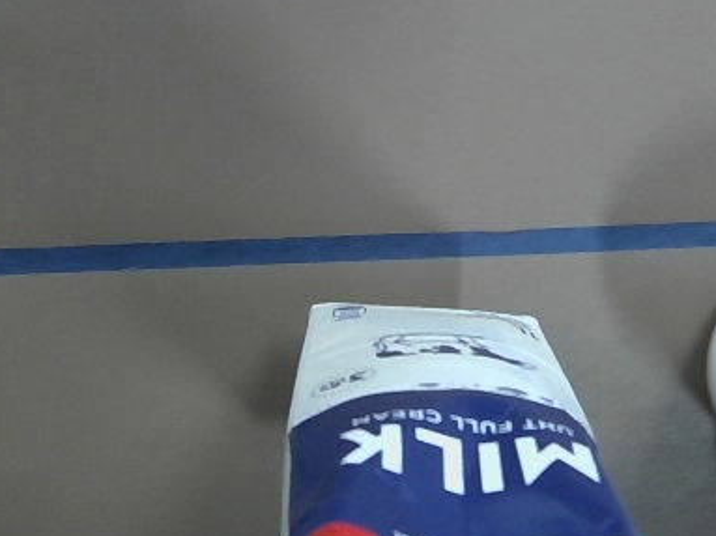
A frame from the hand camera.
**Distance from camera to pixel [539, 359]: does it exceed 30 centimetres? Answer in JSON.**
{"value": false}

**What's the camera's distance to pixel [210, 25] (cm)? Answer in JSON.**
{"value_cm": 30.5}

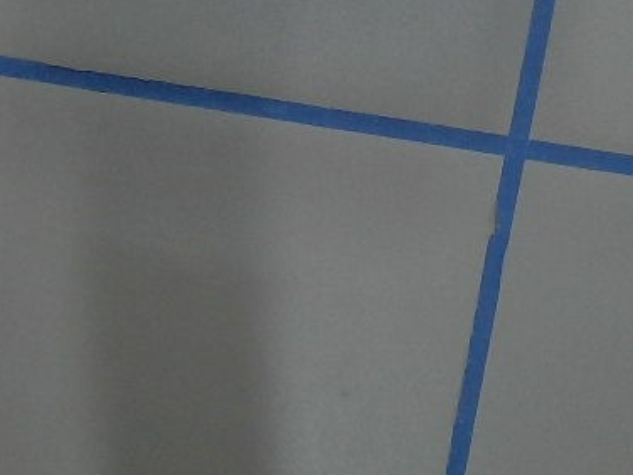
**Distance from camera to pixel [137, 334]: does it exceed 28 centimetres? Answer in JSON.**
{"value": true}

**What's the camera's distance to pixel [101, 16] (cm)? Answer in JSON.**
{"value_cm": 38.6}

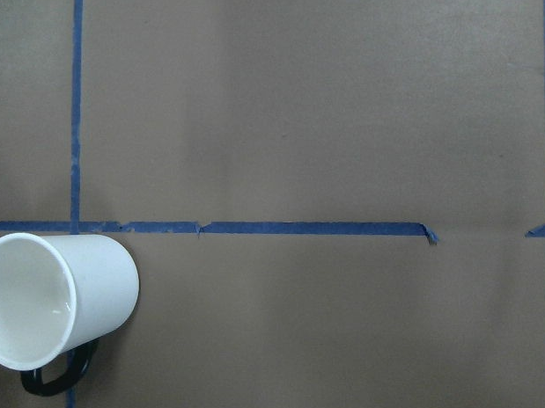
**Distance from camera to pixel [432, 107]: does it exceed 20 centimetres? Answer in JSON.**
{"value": true}

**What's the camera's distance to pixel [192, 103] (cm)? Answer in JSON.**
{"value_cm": 35.0}

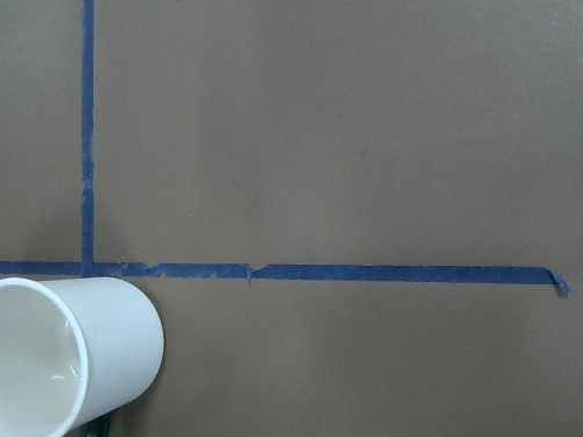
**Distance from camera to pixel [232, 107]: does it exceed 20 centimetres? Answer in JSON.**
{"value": true}

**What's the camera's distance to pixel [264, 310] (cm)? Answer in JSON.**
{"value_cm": 34.4}

